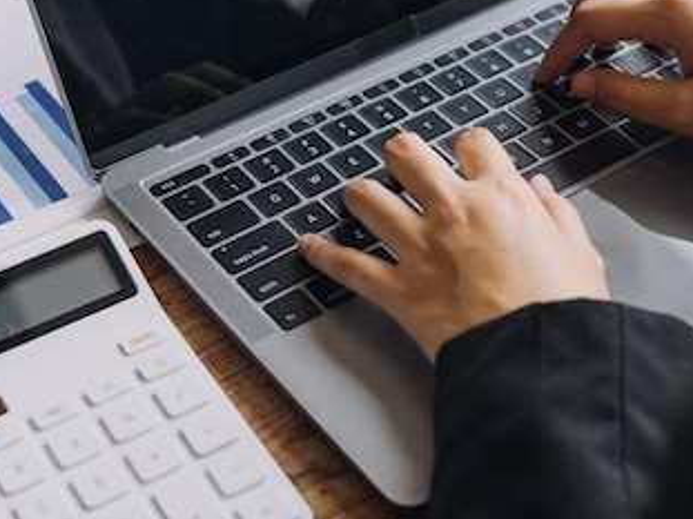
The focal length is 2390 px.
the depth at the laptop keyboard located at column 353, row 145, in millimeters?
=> The laptop keyboard located at column 353, row 145 is at a depth of 1019 millimeters.
